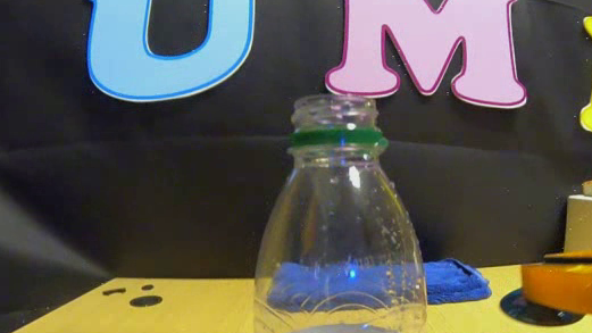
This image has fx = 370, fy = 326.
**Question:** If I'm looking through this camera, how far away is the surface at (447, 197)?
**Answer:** 57.5cm

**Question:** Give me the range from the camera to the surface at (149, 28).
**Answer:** 51.8cm

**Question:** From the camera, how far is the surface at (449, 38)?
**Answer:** 53.3cm

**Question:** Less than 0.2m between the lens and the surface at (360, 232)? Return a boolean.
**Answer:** true

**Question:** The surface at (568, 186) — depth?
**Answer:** 57.6cm

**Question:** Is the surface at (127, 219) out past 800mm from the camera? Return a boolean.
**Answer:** false

